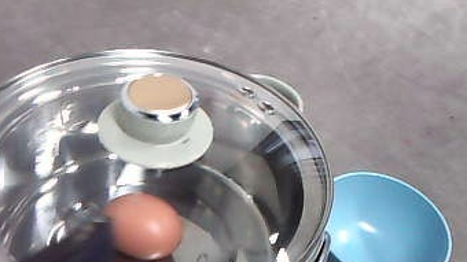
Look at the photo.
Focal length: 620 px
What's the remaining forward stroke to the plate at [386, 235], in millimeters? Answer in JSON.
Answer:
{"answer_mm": 370}
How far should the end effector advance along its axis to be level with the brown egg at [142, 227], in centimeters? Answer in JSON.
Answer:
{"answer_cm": 26.6}
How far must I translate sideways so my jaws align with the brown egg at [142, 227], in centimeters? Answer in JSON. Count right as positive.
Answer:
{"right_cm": -11.1}
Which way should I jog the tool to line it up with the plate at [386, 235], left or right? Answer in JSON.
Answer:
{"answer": "right"}
